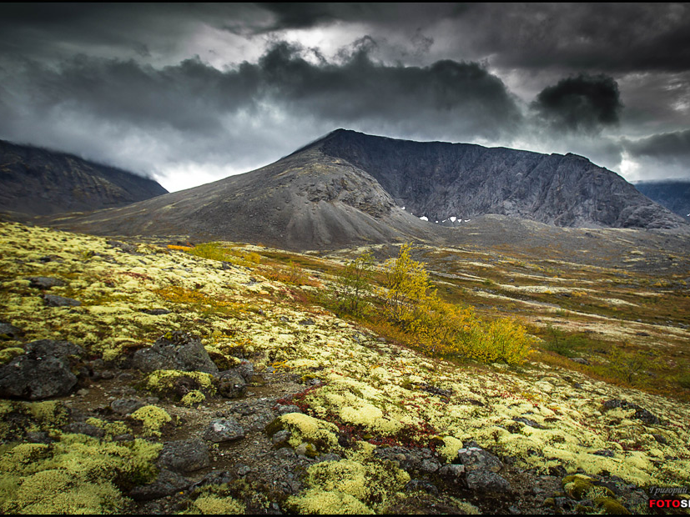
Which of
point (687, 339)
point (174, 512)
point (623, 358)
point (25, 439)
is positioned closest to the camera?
point (174, 512)

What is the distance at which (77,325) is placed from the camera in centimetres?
1599

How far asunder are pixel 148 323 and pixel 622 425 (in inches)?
1153

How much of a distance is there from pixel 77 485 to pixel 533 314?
89.1 m

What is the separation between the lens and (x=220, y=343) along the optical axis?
63.0 ft

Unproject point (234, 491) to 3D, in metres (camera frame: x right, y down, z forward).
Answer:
(-3.02, 6.41, 8.45)

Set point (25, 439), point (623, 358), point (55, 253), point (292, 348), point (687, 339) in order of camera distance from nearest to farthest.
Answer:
point (25, 439) < point (292, 348) < point (55, 253) < point (623, 358) < point (687, 339)

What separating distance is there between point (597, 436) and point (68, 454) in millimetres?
22288

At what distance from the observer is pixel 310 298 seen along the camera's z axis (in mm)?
40796

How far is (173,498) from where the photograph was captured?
8111 mm

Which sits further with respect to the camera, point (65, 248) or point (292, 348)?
point (65, 248)

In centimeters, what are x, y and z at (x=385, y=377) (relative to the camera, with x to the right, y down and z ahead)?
(255, 753, 1917)

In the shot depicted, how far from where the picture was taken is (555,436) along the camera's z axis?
555 inches

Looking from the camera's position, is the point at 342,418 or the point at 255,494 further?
the point at 342,418

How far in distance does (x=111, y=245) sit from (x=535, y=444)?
4179 centimetres

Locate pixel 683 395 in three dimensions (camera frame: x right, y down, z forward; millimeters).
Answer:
(35685, 14536, 31286)

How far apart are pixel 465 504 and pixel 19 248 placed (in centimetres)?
3514

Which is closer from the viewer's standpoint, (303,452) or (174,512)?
(174,512)

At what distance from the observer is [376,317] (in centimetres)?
3832

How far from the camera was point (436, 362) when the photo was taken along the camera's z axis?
25737 mm

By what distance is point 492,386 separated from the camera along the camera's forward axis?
2183cm

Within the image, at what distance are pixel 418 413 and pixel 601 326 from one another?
7475cm

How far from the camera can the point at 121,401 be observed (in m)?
11.9
